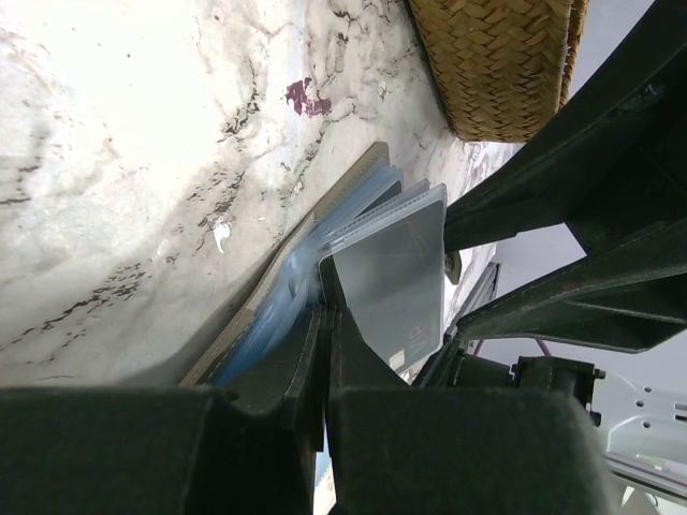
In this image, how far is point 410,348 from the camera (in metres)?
0.192

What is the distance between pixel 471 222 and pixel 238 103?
106 millimetres

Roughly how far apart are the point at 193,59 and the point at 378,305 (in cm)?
10.6

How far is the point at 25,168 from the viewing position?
0.063 meters

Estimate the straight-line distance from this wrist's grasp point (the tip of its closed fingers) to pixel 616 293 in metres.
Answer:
0.104

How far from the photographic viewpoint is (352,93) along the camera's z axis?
0.488ft

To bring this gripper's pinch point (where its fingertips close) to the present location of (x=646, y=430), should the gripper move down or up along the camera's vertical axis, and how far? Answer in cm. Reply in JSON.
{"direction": "down", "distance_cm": 12.7}

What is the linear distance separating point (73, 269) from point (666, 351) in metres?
0.797

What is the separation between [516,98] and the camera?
0.210 m

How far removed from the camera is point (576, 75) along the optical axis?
58.7 cm

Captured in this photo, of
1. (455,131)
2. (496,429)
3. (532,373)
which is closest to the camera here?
(496,429)

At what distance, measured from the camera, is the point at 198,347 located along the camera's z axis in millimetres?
106

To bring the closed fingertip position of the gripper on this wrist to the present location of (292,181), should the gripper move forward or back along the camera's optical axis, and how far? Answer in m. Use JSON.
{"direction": "back", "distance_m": 0.022}

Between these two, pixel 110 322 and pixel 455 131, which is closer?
pixel 110 322

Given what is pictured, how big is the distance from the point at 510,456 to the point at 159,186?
8.0 centimetres

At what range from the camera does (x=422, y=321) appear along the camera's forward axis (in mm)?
186

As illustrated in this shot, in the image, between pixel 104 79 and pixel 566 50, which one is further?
pixel 566 50

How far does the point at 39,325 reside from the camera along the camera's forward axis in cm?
7.0

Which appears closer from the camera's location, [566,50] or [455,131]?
[566,50]

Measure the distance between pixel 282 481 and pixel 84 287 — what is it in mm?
49

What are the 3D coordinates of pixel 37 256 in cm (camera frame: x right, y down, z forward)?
(-5.0, -0.1, 6.7)

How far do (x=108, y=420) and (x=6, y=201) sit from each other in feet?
0.161

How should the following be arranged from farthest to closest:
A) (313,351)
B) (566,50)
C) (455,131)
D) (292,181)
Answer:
(455,131)
(566,50)
(292,181)
(313,351)

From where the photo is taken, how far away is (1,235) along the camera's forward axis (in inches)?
2.46

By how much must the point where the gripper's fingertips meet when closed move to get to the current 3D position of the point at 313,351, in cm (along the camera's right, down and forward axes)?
(-0.1, 0.2, -4.9)

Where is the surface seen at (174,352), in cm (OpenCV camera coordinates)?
(-4.1, 2.1, 9.9)

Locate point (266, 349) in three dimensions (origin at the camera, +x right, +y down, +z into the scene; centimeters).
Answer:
(-2.3, 2.4, 11.8)
